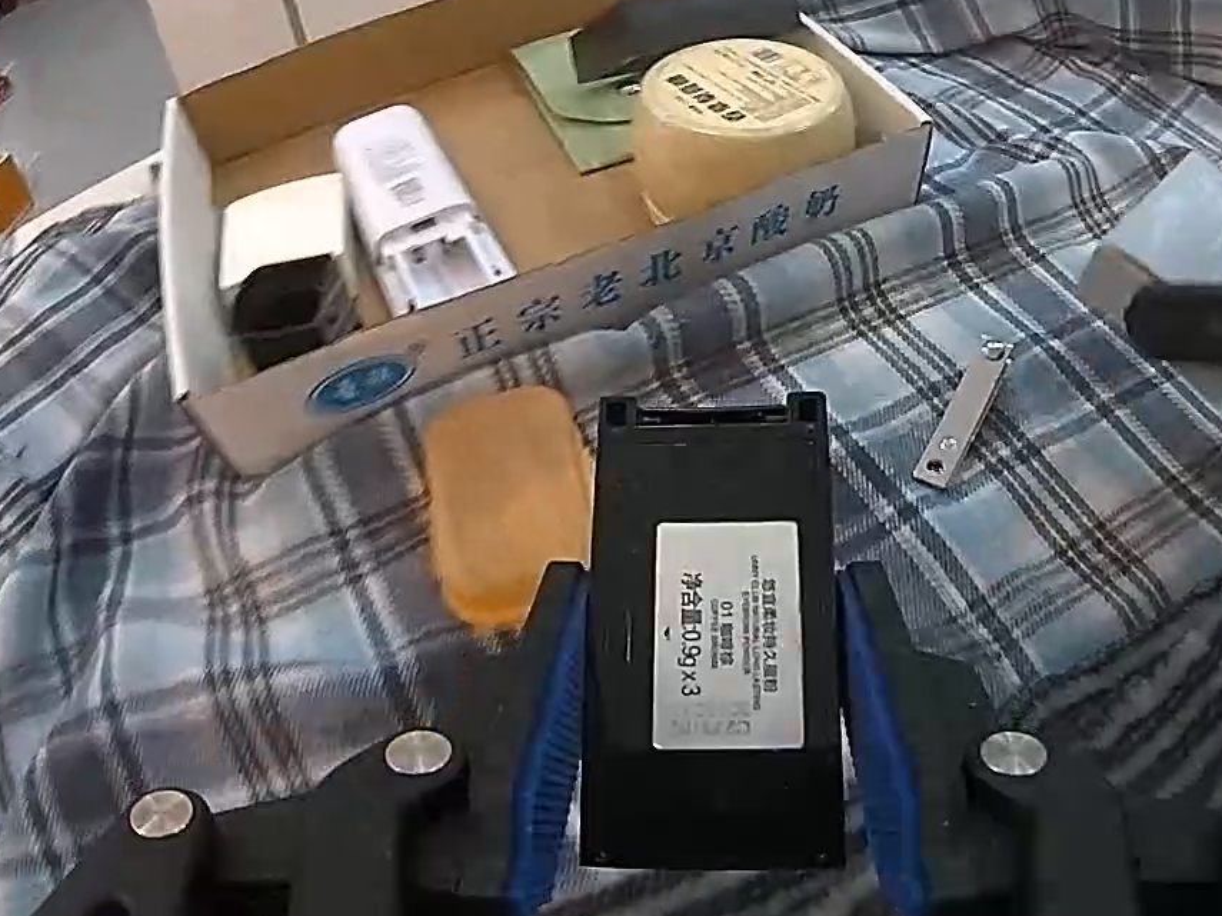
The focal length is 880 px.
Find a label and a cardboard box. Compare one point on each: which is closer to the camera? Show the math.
Label: at (726, 583), depth ≈ 11.4 cm
Cardboard box: at (305, 396), depth ≈ 21.5 cm
Compare the depths: 11.4 < 21.5
Answer: label
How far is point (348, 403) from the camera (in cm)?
22.4
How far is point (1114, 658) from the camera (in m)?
0.176
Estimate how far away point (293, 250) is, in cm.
26.1
